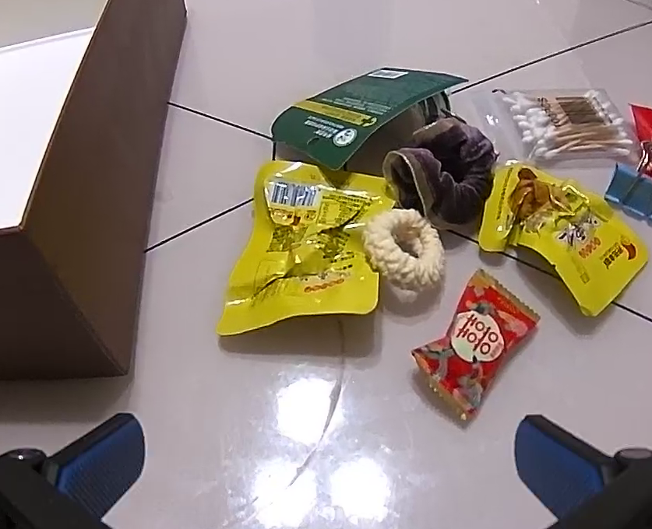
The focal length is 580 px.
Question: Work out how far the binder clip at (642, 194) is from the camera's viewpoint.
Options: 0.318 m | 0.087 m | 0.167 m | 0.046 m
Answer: 0.318 m

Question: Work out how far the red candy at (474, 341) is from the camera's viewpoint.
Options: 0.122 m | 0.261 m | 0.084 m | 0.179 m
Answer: 0.261 m

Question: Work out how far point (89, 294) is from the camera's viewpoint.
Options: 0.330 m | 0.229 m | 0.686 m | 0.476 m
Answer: 0.229 m

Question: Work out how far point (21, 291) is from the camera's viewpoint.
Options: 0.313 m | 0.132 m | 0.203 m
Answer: 0.203 m

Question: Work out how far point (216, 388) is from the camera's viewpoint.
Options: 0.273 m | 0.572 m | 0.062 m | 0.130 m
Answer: 0.273 m

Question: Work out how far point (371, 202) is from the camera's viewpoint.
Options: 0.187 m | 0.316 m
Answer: 0.316 m

